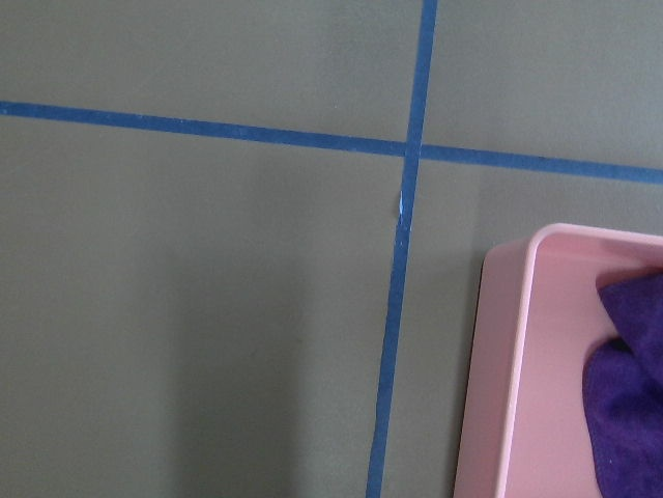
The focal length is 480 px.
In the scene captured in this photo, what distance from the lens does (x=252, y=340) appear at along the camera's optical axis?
0.337 metres

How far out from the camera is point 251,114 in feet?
1.100

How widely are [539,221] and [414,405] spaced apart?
0.154 meters

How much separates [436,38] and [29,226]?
31.5 cm

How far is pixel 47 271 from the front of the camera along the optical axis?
340 millimetres

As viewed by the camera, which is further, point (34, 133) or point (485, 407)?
point (34, 133)

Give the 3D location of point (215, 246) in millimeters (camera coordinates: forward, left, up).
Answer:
(337, 82, 1)

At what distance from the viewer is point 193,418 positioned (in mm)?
338

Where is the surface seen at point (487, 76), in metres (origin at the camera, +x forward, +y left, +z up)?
(0.331, -0.107, 0.118)

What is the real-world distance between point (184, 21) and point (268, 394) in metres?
0.269

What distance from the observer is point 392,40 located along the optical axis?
33.2 cm

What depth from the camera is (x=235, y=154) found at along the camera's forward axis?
336 millimetres

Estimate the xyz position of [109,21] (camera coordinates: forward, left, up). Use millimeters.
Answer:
(337, 158, 159)

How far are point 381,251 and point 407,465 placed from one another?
5.92 inches

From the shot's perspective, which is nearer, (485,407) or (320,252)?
(485,407)

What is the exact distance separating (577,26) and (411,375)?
266 millimetres

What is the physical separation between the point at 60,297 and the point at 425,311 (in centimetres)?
25.8

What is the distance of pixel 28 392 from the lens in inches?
13.43

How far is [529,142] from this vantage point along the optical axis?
1.084ft

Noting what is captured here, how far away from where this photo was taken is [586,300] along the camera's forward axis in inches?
12.90
